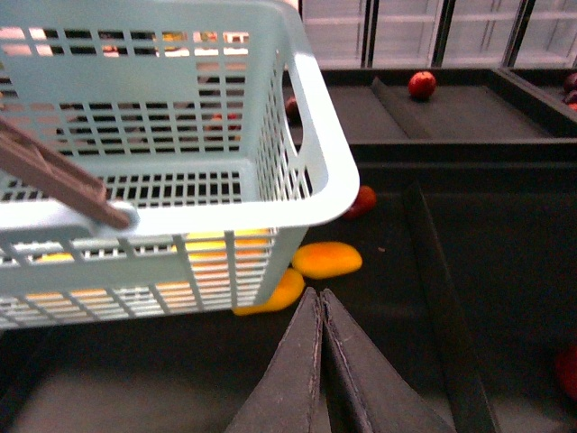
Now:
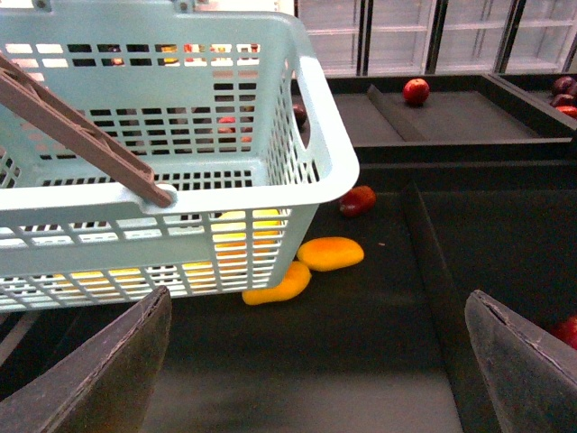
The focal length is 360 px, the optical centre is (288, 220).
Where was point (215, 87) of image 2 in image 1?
[199, 80]
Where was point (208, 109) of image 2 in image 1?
[192, 104]
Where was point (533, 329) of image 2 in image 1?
on the gripper
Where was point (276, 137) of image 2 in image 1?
[266, 137]
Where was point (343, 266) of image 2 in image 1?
[340, 274]
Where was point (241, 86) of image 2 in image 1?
[228, 79]
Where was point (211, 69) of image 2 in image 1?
[194, 61]
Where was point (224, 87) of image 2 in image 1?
[209, 80]
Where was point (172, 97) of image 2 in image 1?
[151, 91]
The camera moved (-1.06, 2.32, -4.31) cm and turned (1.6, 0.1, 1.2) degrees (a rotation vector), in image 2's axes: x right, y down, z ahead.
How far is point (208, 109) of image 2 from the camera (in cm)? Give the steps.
Same point in image 1: (192, 104)
Lens distortion: small
With the camera's turn undone = (192, 104) rotated by (-1.6, -0.1, -1.2) degrees = (190, 117)
Shift in x = 190 − 208 = -18 px
Pixels from centre = 190 − 288 = -98 px
Depth = (focal length × move right − pixels from centre × move ahead) ÷ shift = (360 × (-1.06) − (-98) × (-4.31)) ÷ (-18) = (-381.6 − 422.38) ÷ (-18) = -803.98 ÷ (-18) = 44.7 cm
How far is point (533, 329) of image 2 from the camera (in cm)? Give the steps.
Same point in image 1: it moves with the camera, so can't triangulate
Estimated depth ≈ 7.9 cm
